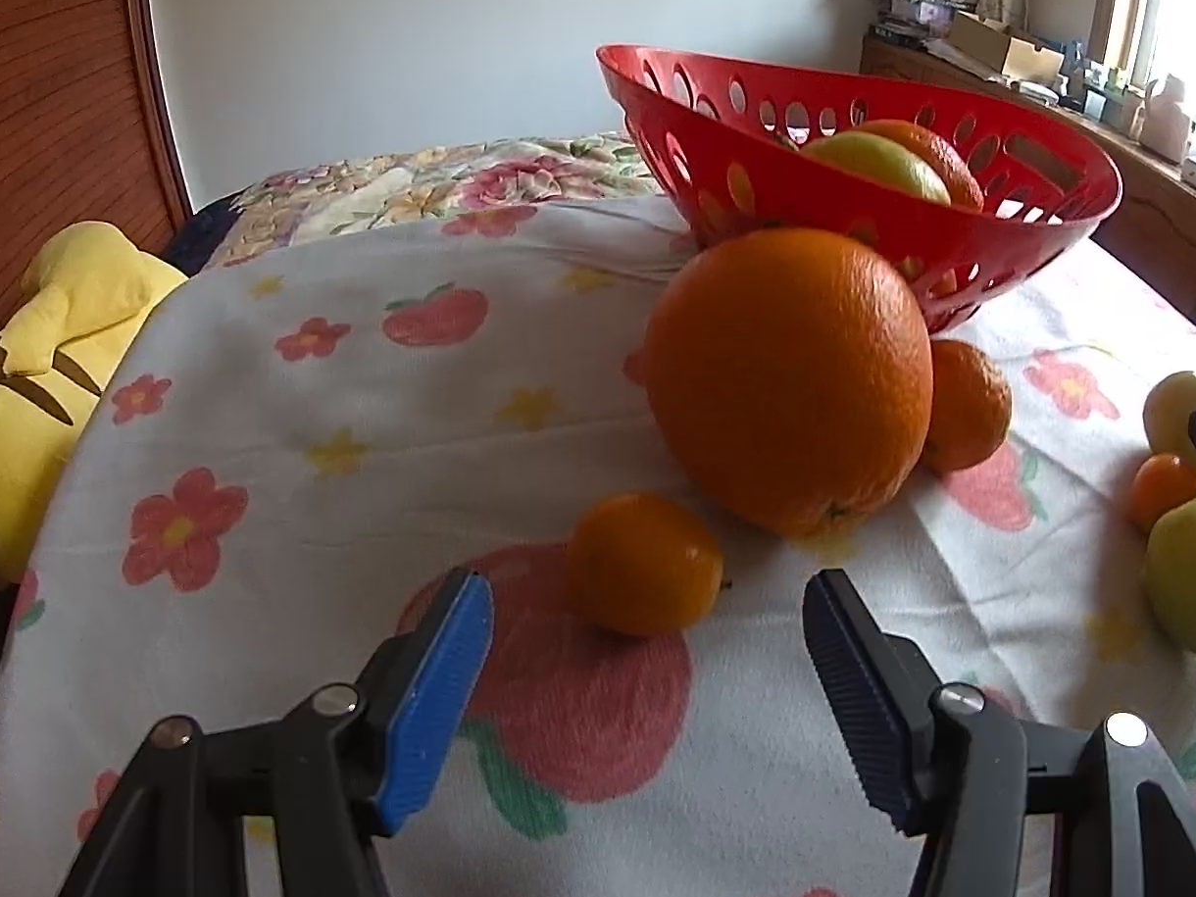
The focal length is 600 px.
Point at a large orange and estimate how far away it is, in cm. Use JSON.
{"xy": [788, 356], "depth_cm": 13.0}
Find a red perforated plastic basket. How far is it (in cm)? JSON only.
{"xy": [712, 125], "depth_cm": 16.5}
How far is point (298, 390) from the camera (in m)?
0.213
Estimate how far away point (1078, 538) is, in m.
0.174
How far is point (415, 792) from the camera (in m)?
0.068
